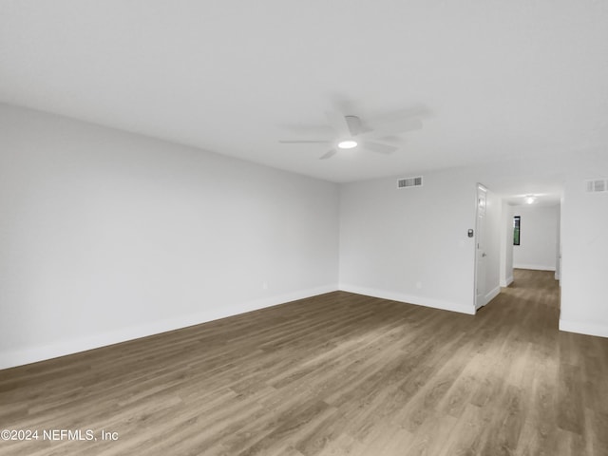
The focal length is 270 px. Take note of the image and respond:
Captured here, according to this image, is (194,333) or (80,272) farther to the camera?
(194,333)

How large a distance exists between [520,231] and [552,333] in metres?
8.54

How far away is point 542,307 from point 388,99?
5621mm

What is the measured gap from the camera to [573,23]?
159cm

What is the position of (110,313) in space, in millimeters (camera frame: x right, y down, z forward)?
(-2390, 1063, 3389)

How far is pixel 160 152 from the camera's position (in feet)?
12.6

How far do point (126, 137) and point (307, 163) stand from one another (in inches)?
108

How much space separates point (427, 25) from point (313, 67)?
0.81 metres

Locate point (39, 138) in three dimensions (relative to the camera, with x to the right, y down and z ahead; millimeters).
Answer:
(-2865, -972, 2969)

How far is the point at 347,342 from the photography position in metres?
3.58

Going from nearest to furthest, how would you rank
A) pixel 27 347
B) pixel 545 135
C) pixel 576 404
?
pixel 576 404
pixel 27 347
pixel 545 135

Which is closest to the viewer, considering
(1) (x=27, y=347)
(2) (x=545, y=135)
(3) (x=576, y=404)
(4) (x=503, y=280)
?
(3) (x=576, y=404)

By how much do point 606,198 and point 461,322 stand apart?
8.62 feet

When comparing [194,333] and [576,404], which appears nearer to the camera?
[576,404]

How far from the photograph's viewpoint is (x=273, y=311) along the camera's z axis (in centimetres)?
493

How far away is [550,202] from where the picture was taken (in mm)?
8703

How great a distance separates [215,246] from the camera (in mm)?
4418

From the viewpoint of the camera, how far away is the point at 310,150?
4164 mm

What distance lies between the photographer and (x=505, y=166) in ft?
15.0

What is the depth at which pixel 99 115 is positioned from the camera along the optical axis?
3.04 meters

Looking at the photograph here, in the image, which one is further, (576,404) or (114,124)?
(114,124)

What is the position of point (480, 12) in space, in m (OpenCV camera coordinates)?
(0.98, -1.20, 1.53)

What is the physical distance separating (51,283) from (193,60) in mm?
2863
